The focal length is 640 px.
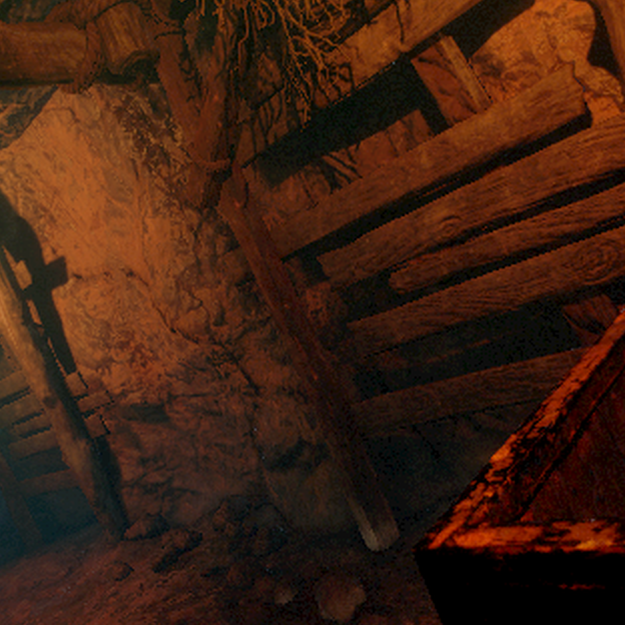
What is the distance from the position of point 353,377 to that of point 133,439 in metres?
3.14

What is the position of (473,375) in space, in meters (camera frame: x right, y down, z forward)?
(0.95, 0.39, 3.84)

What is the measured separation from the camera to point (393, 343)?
13.6 feet

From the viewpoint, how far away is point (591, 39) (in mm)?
3242

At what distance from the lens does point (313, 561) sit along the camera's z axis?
466 centimetres

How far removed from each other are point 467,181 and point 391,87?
2.58 feet

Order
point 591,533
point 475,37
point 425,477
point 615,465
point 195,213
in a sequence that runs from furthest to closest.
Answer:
point 195,213 → point 425,477 → point 475,37 → point 615,465 → point 591,533

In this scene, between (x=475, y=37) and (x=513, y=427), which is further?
(x=513, y=427)

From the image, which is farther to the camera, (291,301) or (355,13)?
(291,301)

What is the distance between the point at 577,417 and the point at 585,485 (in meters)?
0.11

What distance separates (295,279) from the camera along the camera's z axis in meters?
4.97

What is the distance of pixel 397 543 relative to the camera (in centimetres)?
441

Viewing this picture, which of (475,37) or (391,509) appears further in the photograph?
(391,509)

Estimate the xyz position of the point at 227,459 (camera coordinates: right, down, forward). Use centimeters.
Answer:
(-89, 155, 652)

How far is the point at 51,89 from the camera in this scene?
6.10m

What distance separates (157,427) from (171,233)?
2.34 m

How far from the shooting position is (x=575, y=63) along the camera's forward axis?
3293 mm

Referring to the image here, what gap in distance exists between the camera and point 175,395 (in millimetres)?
6668

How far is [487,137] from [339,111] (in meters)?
1.34

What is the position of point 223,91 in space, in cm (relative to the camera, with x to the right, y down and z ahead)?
(-54, -130, 392)

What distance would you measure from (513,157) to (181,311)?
11.1 feet

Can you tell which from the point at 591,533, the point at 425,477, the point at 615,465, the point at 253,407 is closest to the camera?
the point at 591,533

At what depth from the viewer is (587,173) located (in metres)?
3.17
